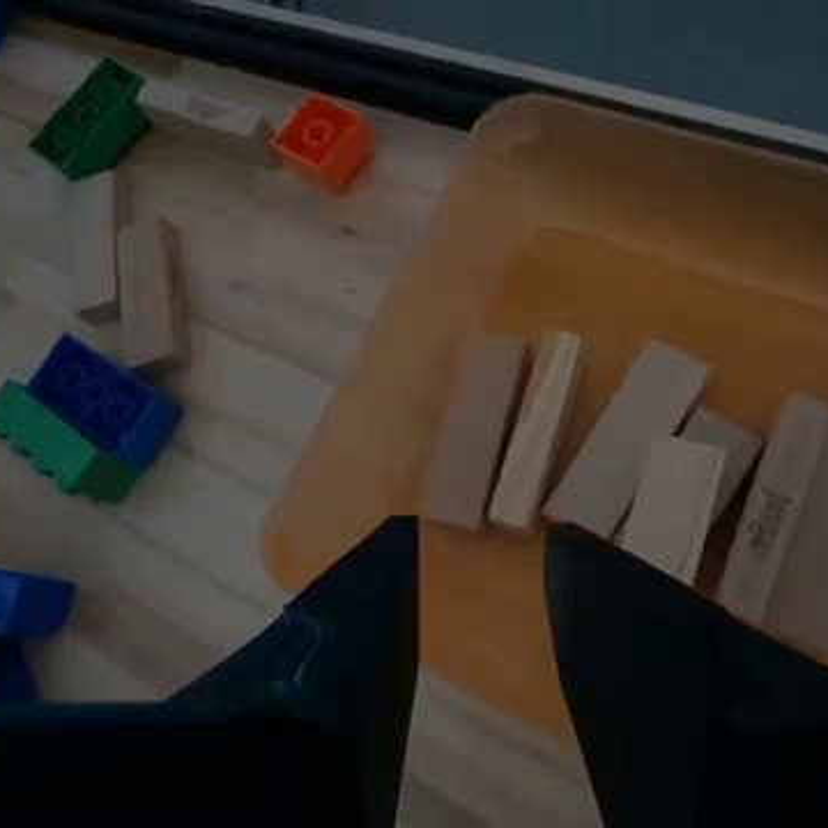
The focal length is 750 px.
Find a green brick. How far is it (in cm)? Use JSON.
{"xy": [93, 474], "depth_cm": 30.6}
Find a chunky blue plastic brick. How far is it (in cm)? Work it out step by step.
Location: (93, 392)
Endpoints: (84, 432), (124, 370)
Size in the image = sqrt((124 - 84)^2 + (432 - 370)^2) = 74 px
Actual size: about 3.1 cm
Depth = focal length * actual size / size in the image = 750 * 3.1 / 74 = 31.4 cm
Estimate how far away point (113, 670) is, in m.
0.306
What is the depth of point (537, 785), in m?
0.253
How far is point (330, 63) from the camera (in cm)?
34.9
